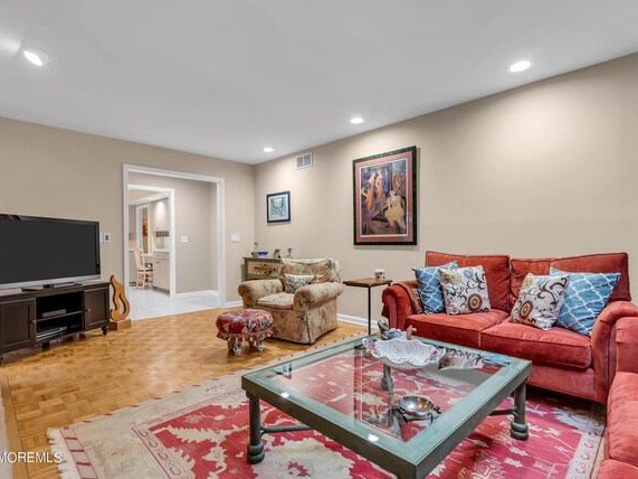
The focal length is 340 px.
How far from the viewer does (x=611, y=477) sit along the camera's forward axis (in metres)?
0.95

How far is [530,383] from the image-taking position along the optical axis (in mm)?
2192

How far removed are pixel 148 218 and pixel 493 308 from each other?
7870 millimetres

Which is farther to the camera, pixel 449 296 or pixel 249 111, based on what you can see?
pixel 249 111

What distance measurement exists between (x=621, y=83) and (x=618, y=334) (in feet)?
6.59

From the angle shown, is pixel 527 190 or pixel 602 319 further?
pixel 527 190

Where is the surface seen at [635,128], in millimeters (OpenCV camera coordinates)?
(2350, -828, 2572)

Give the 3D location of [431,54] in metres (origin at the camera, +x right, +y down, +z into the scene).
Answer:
(0.84, -1.37, 2.52)

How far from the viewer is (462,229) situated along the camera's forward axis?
11.3 ft

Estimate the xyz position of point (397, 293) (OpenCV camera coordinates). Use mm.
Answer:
(647, 450, 2808)

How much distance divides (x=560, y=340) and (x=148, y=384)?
279 centimetres

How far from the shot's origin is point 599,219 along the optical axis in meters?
2.71

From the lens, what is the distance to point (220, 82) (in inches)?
113

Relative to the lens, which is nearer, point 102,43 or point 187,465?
point 187,465

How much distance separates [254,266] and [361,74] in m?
3.41

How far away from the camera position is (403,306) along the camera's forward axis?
278cm

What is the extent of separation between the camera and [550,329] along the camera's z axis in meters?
2.26

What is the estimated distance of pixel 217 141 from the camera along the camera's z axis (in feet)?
14.7

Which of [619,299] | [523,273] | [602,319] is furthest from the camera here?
[523,273]

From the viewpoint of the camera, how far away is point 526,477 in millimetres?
1491

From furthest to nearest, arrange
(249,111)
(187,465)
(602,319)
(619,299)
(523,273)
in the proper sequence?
(249,111)
(523,273)
(619,299)
(602,319)
(187,465)

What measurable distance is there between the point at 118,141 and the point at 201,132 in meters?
1.17

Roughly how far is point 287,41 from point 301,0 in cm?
41
